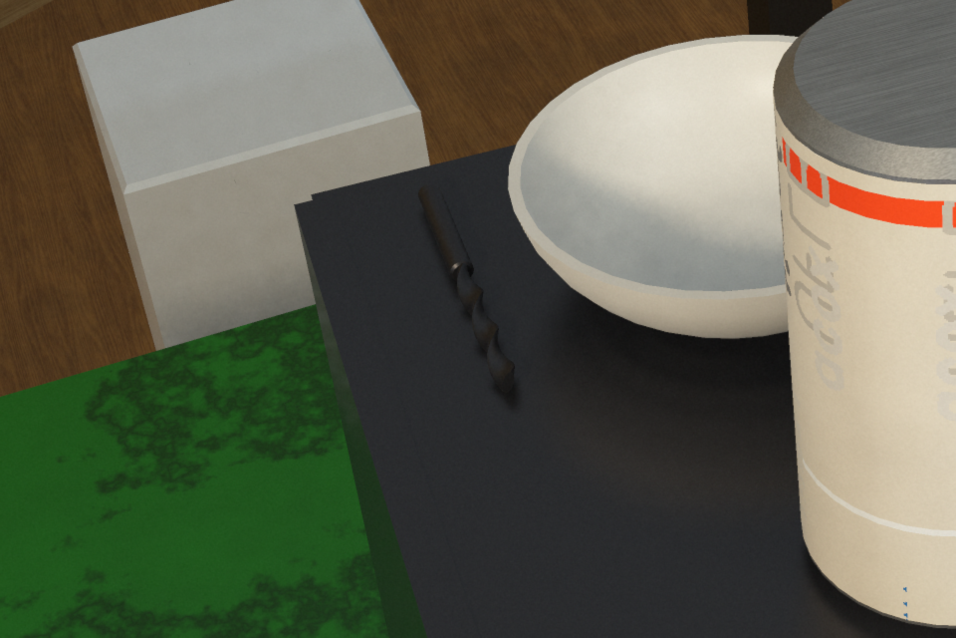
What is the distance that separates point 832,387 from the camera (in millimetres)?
474

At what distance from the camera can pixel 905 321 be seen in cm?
45.0

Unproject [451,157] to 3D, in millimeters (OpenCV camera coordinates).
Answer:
(-30, -184, 2733)

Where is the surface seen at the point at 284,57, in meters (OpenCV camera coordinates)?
(-0.133, -0.180, 1.654)

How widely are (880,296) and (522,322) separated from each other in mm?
166

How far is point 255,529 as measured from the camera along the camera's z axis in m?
1.019

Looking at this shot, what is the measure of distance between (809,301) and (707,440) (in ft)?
0.320

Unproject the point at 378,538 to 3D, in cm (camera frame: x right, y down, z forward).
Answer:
(-2.7, 5.9, 64.6)

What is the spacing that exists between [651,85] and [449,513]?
14.3 cm

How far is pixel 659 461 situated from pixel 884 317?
0.114 m

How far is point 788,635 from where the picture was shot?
19.99 inches

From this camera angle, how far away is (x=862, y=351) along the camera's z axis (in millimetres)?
461

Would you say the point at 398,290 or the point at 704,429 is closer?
the point at 704,429

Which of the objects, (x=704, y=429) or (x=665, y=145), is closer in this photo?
(x=704, y=429)

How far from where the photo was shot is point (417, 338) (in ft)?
1.978

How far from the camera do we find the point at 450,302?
61.3cm

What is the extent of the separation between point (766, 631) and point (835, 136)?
12.2 centimetres

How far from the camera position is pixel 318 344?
1.112 metres

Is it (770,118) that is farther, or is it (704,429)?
(770,118)

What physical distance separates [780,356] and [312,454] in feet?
1.632

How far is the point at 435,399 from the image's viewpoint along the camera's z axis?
0.584 meters
